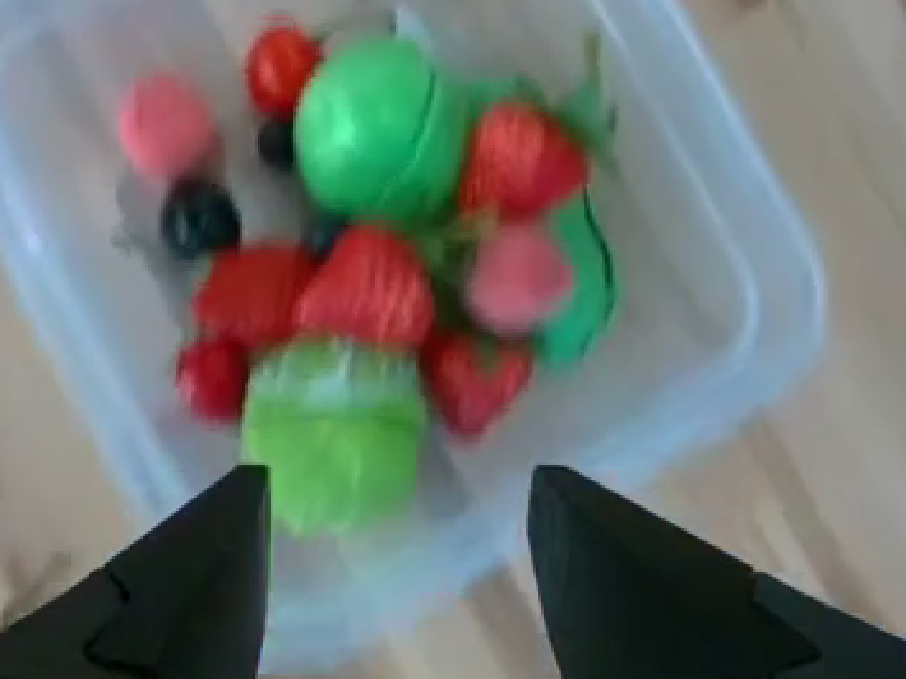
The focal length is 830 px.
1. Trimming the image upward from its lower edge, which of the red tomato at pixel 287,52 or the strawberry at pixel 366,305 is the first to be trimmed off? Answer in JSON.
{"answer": "the strawberry"}
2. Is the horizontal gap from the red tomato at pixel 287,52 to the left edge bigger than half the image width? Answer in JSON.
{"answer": "no"}
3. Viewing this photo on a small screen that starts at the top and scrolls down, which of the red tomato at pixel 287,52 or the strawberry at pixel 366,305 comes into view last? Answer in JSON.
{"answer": "the strawberry"}
